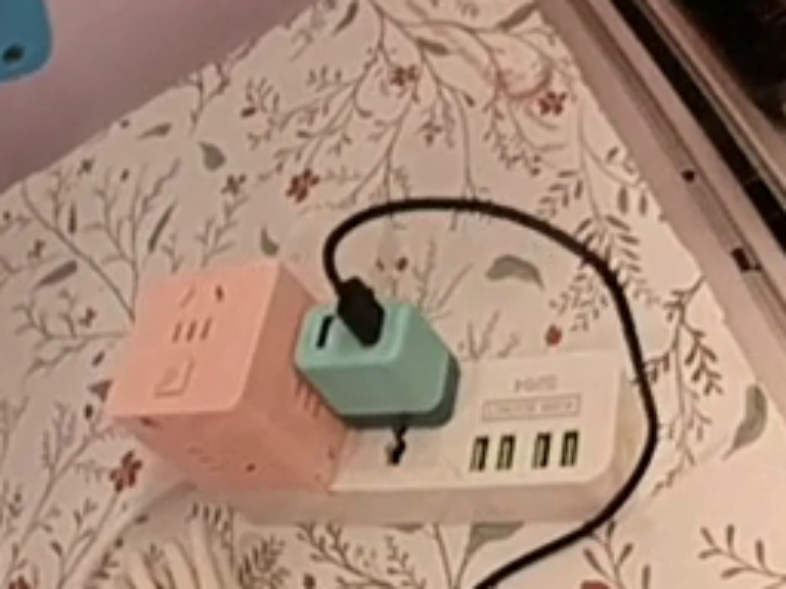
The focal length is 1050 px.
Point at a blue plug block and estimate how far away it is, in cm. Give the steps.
Pixel: (391, 381)
Edge pixels: (296, 363), (455, 363)
Size in the image = 455 - 296 = 159 px
True size ≈ 5.4 cm
Distance = focal length · true size / size in the image = 1050 · 5.4 / 159 = 35.7 cm
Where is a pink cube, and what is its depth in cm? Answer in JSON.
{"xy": [207, 388], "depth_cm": 33.1}
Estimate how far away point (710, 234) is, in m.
0.37
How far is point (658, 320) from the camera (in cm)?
36.4
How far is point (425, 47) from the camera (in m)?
0.53
